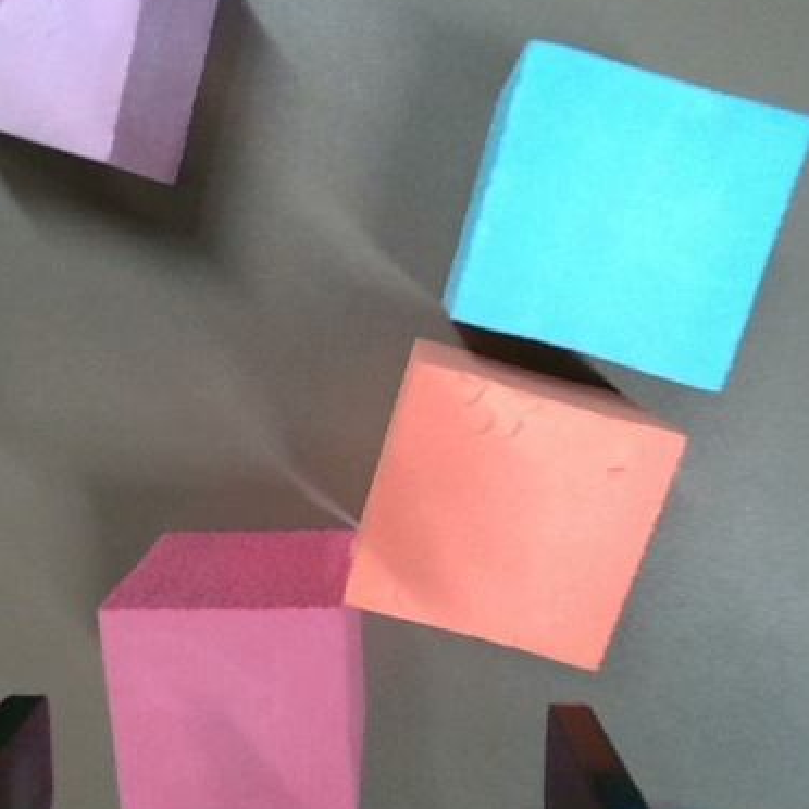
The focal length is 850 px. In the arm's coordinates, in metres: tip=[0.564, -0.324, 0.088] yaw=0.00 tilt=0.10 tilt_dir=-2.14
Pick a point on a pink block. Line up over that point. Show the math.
Pink block: pixel (227, 636)
Spot straight below the gripper: (317, 665)
Gap right in the picture ≈ -0.022 m
Gap up in the picture ≈ 0.008 m
Picture right, in the arm's axes = (cos(yaw), sin(yaw)) = (cos(0.00), sin(0.00)) = (1.000, 0.000)
Picture up, in the arm's axes = (-sin(yaw), cos(yaw)) = (0.000, 1.000)
Move = gap right × picture right + gap up × picture up = -0.022 × (1.000, 0.000) + 0.008 × (0.000, 1.000) = (-0.022, 0.008) m
Goal = tip + move = (0.564, -0.324) + (-0.022, 0.008) = (0.542, -0.316) m
Length of the move = √((-0.022)² + 0.008²) = 0.023 m
Already lined up (within 0.02 m)? 0.023 ≥ 0.02, so no
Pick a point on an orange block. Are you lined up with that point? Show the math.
Orange block: pixel (523, 483)
Spot straight below the gripper: (317, 665)
Gap right in the picture ≈ 0.047 m
Gap up in the picture ≈ 0.044 m
Picture right, in the arm's axes = (cos(yaw), sin(yaw)) = (cos(0.00), sin(0.00)) = (1.000, 0.000)
Picture up, in the arm's axes = (-sin(yaw), cos(yaw)) = (0.000, 1.000)
Move = gap right × picture right + gap up × picture up = 0.047 × (1.000, 0.000) + 0.044 × (0.000, 1.000) = (0.047, 0.044) m
Goal = tip + move = (0.564, -0.324) + (0.047, 0.044) = (0.611, -0.280) m
Length of the move = √(0.047² + 0.044²) = 0.064 m
Lined up (within 0.02 m)? 0.064 ≥ 0.02, so no
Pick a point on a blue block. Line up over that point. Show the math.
Blue block: pixel (633, 190)
Spot straight below the gripper: (317, 665)
Gap right in the picture ≈ 0.069 m
Gap up in the picture ≈ 0.107 m
Picture right, in the arm's axes = (cos(yaw), sin(yaw)) = (cos(0.00), sin(0.00)) = (1.000, 0.000)
Picture up, in the arm's axes = (-sin(yaw), cos(yaw)) = (0.000, 1.000)
Move = gap right × picture right + gap up × picture up = 0.069 × (1.000, 0.000) + 0.107 × (0.000, 1.000) = (0.069, 0.107) m
Goal = tip + move = (0.564, -0.324) + (0.069, 0.107) = (0.633, -0.217) m
Length of the move = √(0.069² + 0.107²) = 0.127 m
Already lined up (within 0.02 m)? 0.127 ≥ 0.02, so no
